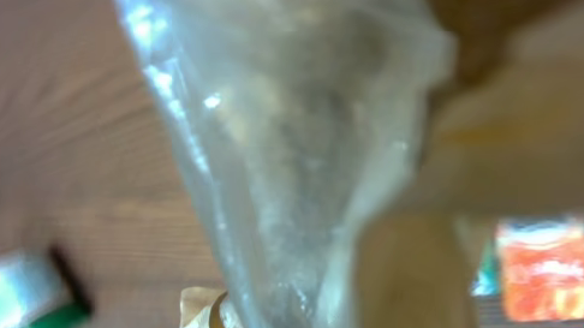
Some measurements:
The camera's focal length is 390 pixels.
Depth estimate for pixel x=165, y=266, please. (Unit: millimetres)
367 millimetres
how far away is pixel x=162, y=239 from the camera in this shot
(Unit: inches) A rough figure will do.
14 inches
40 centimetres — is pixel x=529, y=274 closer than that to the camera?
yes
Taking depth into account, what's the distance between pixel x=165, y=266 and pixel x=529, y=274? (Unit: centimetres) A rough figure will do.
30 centimetres
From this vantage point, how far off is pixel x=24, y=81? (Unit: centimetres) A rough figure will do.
41 centimetres
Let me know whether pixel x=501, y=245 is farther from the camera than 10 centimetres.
yes
